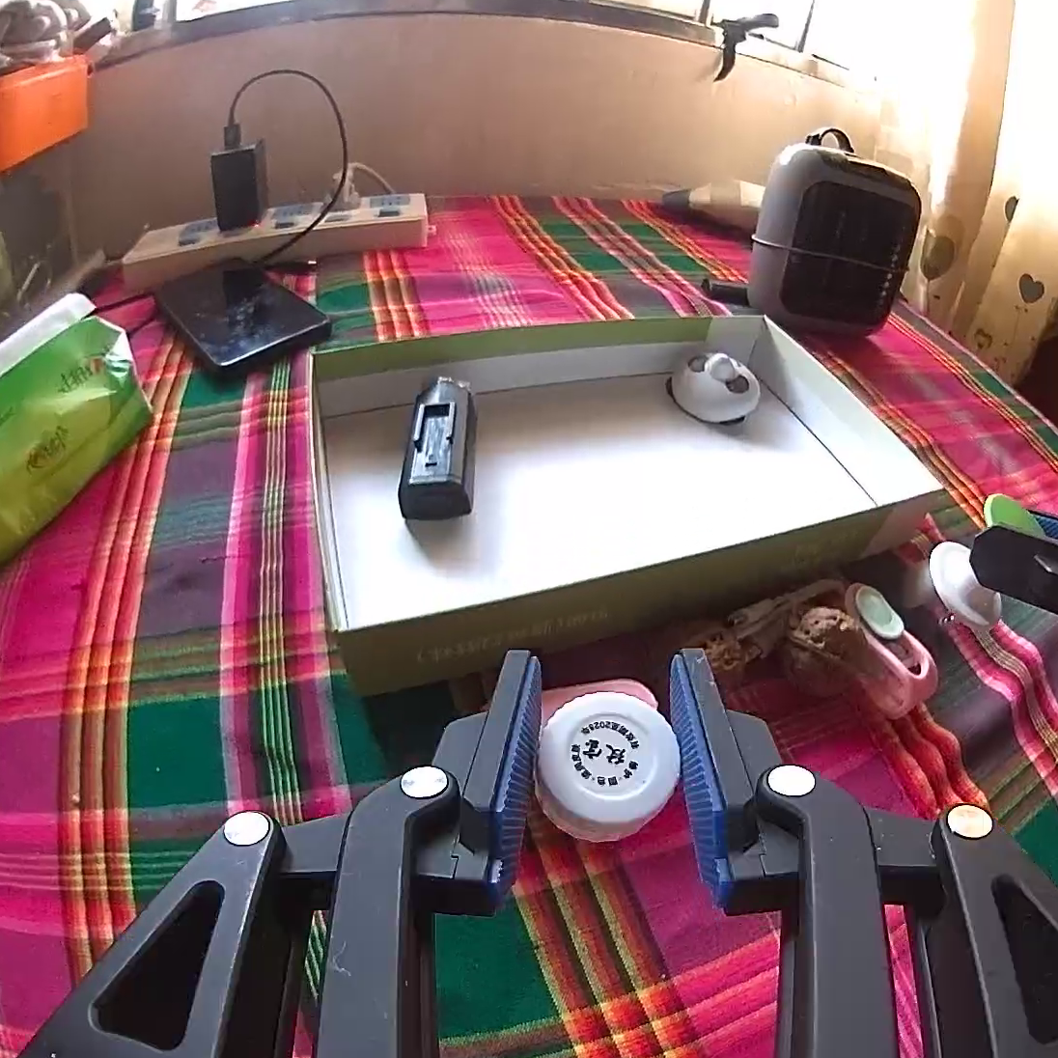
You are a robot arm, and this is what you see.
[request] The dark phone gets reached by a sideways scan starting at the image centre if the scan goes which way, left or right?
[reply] left
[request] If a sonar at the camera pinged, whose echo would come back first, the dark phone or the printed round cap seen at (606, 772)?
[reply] the printed round cap
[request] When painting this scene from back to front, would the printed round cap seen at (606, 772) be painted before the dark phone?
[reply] no
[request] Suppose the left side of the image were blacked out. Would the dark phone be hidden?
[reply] yes
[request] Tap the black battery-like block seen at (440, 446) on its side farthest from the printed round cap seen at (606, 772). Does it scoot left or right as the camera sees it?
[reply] right
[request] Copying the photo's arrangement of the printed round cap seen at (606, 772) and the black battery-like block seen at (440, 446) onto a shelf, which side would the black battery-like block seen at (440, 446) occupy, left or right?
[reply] left
